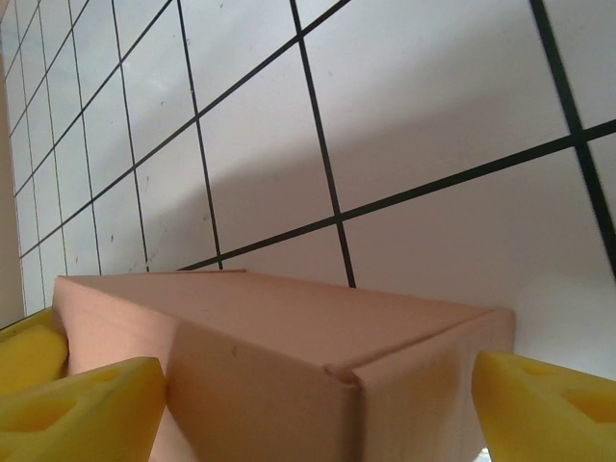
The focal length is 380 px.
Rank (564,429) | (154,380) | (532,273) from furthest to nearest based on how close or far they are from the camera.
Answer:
1. (532,273)
2. (154,380)
3. (564,429)

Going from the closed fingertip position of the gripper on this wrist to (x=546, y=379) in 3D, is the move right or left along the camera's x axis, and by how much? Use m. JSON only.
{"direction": "right", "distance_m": 0.045}

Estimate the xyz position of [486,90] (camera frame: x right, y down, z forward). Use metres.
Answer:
(0.067, -0.054, 0.140)

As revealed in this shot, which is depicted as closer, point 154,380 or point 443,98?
point 154,380

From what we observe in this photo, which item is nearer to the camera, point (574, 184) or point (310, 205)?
point (574, 184)

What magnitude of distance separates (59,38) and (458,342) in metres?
0.551

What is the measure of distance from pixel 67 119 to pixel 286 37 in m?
0.352

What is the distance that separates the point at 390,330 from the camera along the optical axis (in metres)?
0.091

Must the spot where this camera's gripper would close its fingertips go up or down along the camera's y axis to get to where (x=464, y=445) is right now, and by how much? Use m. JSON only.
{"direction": "down", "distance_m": 0.021}

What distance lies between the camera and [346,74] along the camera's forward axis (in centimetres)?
18.1

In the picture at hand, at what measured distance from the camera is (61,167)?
0.455 m

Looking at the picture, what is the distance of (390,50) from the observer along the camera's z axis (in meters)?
0.166

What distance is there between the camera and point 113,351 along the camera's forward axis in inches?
4.59

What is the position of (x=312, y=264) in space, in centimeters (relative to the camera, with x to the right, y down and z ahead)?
(0.2, 1.5, 19.7)

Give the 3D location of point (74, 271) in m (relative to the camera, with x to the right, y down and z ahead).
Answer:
(-0.266, 0.042, 0.430)

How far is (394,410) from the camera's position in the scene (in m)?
0.066

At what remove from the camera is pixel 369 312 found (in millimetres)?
117

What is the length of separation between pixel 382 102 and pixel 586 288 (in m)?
0.106

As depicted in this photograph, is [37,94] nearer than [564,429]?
No

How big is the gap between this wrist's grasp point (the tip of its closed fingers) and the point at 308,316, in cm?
1.7

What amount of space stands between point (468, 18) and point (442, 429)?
0.143 m

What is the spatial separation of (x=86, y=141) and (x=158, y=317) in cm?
38.0

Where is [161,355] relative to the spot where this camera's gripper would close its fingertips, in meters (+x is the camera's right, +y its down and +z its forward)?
(-0.039, -0.004, 0.003)

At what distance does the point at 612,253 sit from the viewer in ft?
0.383

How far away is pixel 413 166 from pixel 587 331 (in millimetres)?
85

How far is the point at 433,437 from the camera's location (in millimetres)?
82

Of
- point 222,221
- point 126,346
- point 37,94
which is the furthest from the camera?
point 37,94
